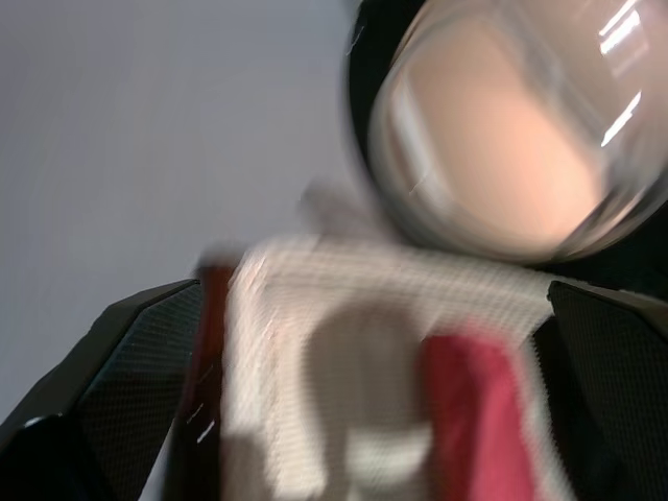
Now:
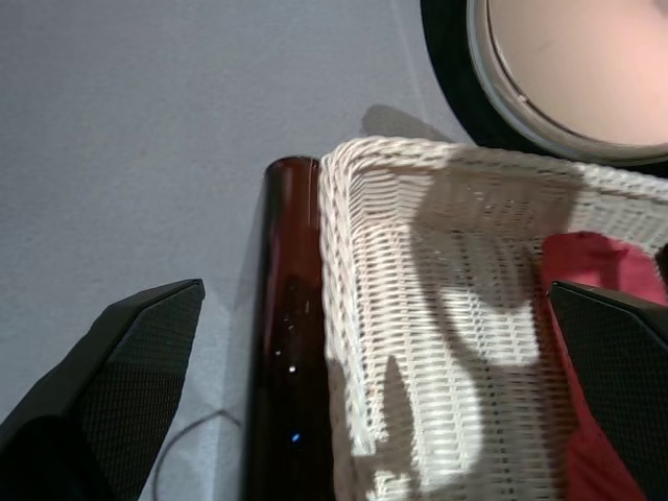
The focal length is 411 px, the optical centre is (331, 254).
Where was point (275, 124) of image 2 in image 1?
[215, 204]
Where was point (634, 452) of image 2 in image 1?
on the gripper
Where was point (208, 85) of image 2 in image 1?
[152, 165]
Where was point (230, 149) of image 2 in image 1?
[170, 227]
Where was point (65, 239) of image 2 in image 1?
out of view
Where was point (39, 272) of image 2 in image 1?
out of view
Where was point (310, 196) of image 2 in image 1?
[227, 301]
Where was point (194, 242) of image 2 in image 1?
hidden
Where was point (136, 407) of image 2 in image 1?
on the gripper
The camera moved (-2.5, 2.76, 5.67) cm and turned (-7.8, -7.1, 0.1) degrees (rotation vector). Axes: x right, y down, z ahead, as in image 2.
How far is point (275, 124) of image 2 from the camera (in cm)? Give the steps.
In image 1: (215, 204)
Lens distortion: small
With the camera's turn undone = (215, 204) rotated by (7.8, 7.1, -0.1) degrees = (266, 148)
Disparity in y = 148 − 124 = 24 px
Pixels from centre = 148 − 254 = -106 px
Depth = (focal length × move down − pixels from centre × move ahead) / disparity = (411 × 2.76 − (-106) × 5.67) / 24 = (1134.36 − (-601.02)) / 24 = 1735.38 / 24 = 72.3 cm
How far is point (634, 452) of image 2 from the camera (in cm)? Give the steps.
In image 1: it moves with the camera, so can't triangulate
Estimated depth ≈ 7.8 cm
